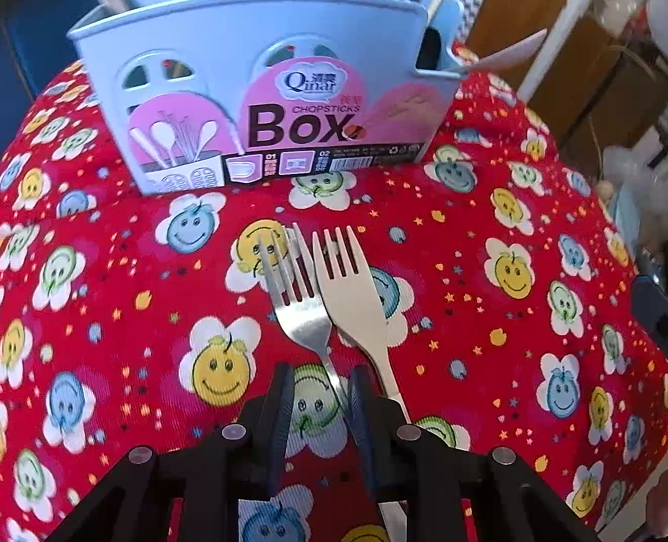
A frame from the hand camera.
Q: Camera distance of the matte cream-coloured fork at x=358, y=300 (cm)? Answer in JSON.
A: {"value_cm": 14.0}
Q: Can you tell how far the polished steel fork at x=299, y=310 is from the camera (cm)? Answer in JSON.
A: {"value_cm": 13.6}
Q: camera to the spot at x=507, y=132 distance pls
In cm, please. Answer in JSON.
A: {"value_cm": 24.7}
